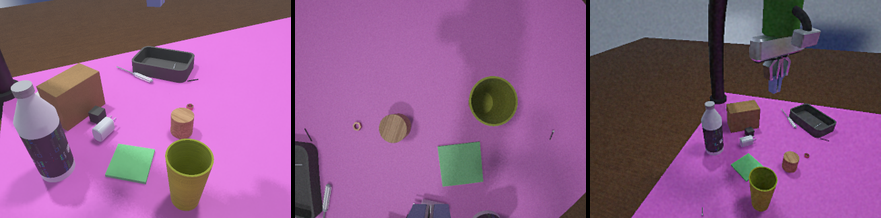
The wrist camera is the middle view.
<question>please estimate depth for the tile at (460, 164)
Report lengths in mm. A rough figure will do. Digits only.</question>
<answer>410</answer>
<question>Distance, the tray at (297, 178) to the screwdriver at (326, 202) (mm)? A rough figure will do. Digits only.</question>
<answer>95</answer>
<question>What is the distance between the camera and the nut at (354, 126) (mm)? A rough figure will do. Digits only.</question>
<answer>414</answer>
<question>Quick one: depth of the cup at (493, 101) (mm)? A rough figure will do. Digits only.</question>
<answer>407</answer>
